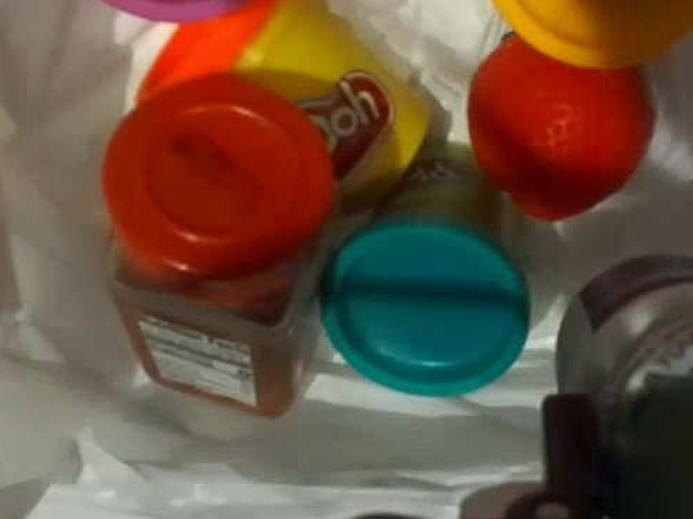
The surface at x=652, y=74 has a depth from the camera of 25 centimetres.
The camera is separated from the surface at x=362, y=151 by 25 centimetres.
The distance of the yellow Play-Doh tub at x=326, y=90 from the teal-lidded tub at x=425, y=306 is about 5 centimetres.
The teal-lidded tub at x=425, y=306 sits 24 centimetres from the camera.
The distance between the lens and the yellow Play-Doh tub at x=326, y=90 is 24 centimetres.
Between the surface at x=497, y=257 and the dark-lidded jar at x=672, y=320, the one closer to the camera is the dark-lidded jar at x=672, y=320.
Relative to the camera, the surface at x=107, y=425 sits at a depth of 25 centimetres.
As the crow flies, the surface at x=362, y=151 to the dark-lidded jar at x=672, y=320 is 11 centimetres.
